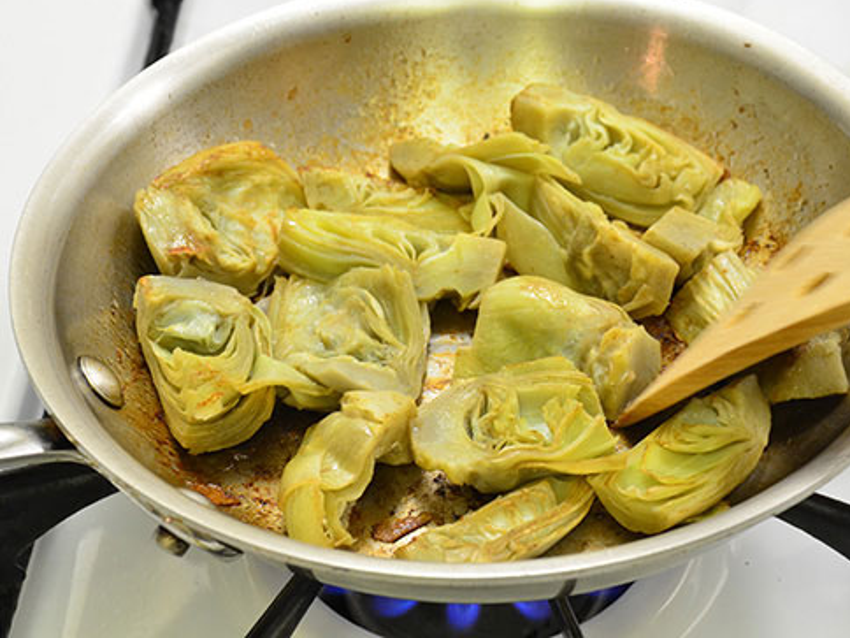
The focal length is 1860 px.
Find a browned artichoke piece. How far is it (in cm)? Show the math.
Pixel: (388, 248)
Opposite edges: (280, 234), (499, 269)
Apparent span = √((499 − 280)² + (269 − 234)²) = 222 px
Actual span ≈ 5.9 cm
Distance = focal length × actual span ÷ apparent span = 1860 × 5.9 ÷ 222 = 49.4 cm
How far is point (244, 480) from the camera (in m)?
0.46
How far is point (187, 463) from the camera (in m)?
0.46
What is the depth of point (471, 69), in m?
0.54
